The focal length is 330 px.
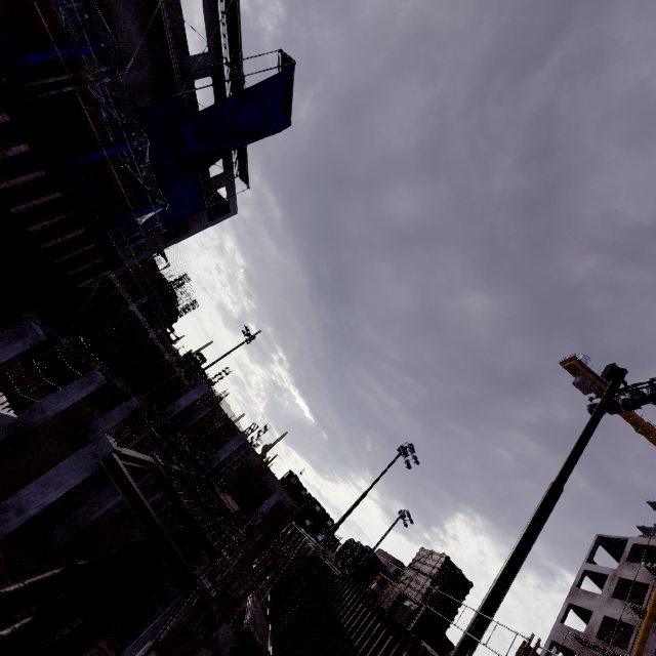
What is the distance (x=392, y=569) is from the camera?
21406 millimetres

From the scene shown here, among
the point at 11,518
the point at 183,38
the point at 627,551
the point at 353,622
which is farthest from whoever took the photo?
the point at 627,551

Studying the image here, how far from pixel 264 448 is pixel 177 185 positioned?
54.0 meters

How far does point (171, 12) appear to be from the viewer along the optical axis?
768 inches

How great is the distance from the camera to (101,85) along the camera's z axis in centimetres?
1641

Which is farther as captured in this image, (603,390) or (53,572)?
(603,390)

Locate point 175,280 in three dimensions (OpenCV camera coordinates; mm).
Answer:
(-14618, -4577, 31500)

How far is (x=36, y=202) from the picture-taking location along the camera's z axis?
6.30 m

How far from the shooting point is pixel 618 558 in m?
36.9

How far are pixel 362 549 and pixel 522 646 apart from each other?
806cm

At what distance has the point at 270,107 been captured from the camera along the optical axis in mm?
21703

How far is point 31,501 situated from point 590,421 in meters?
17.1

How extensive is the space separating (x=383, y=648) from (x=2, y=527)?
34.2 ft

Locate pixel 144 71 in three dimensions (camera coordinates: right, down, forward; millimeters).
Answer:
(-9641, -13455, 17188)

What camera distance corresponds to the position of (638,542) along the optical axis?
3319 centimetres

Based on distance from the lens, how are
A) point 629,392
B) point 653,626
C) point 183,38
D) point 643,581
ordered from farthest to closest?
1. point 643,581
2. point 653,626
3. point 183,38
4. point 629,392

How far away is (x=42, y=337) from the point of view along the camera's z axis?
11352mm

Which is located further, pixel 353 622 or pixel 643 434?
pixel 643 434

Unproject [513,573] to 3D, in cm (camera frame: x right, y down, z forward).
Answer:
(476, 631, 844)

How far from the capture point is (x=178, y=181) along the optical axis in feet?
70.1

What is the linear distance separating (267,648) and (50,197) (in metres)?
17.5

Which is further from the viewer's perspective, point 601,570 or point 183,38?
point 601,570

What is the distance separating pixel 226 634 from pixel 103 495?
8.75 meters
